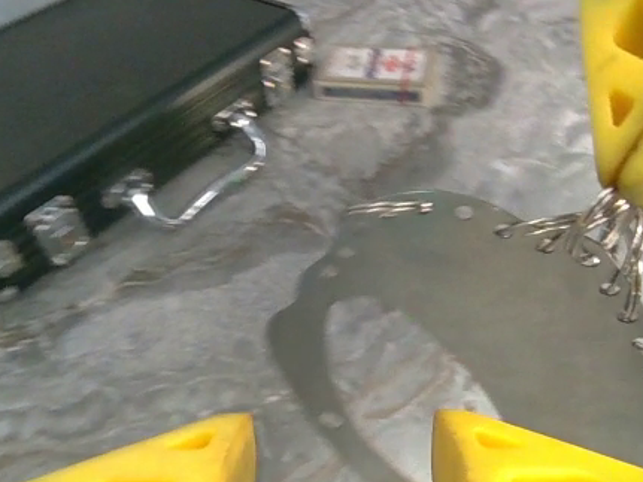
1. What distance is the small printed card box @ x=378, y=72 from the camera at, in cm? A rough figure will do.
The depth of the small printed card box @ x=378, y=72 is 46 centimetres.
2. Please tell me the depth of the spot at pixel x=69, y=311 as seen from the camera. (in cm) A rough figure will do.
The spot at pixel x=69, y=311 appears at a camera distance of 35 centimetres.
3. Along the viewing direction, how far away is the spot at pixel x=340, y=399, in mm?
The spot at pixel x=340, y=399 has a depth from the camera of 294 millimetres.
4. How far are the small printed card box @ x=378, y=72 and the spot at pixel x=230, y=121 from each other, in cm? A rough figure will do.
The small printed card box @ x=378, y=72 and the spot at pixel x=230, y=121 are 13 centimetres apart.
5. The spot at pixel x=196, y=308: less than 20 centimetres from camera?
No
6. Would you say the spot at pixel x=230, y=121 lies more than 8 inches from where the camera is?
Yes
